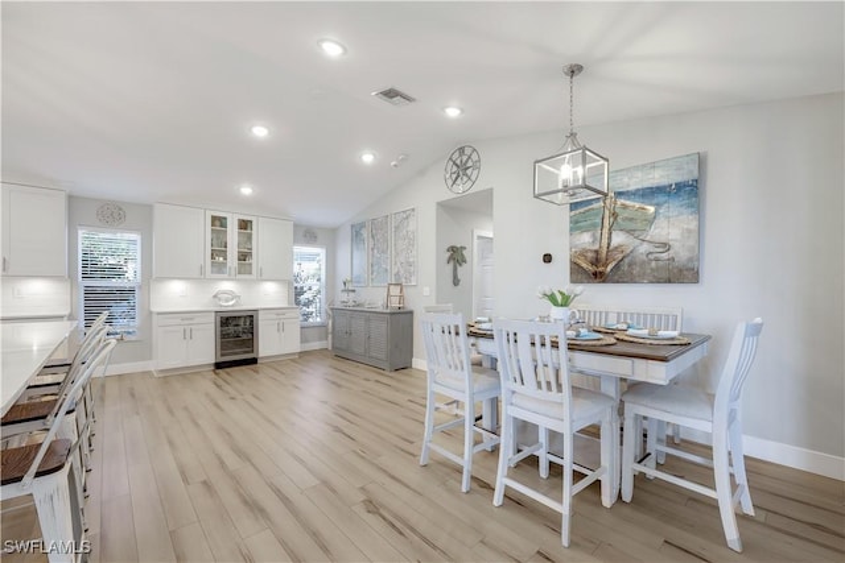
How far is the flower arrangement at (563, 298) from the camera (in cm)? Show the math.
Endpoints: (538, 295), (583, 291)
True size ≈ 30.5 cm
Apparent size = √((583 - 538)² + (295 - 291)²) = 45 px
Focal length ≈ 380 px
Distance = focal length × true size / apparent size = 380 × 30.5 / 45 = 257.6 cm
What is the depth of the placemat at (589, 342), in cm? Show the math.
Endpoints: (568, 343), (616, 340)
True size ≈ 27.7 cm
Apparent size = √((616 - 568)² + (343 - 340)²) = 48 px
Distance = focal length × true size / apparent size = 380 × 27.7 / 48 = 219.3 cm
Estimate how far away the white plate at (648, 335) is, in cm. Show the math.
Endpoints: (627, 335), (679, 335)
True size ≈ 32.6 cm
Apparent size = 679 - 627 = 52 px
Distance = focal length × true size / apparent size = 380 × 32.6 / 52 = 238.2 cm
